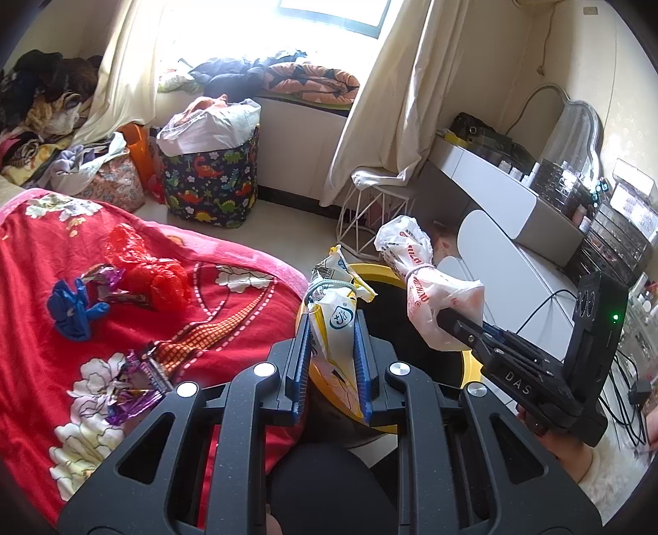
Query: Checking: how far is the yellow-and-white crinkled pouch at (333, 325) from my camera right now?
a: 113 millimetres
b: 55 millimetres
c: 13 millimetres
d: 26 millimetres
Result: a: 113 millimetres
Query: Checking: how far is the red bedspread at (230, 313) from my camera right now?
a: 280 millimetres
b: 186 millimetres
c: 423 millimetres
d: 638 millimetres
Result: a: 280 millimetres
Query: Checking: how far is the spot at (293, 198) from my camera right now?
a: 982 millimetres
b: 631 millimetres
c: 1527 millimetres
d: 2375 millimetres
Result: c: 1527 millimetres
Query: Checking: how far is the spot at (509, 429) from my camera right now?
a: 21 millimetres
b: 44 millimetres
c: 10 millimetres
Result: b: 44 millimetres
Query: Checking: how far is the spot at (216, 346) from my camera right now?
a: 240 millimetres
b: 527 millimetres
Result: a: 240 millimetres
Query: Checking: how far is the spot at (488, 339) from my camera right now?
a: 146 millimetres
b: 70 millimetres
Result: a: 146 millimetres
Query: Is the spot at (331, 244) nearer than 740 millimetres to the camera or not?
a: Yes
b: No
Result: b: No
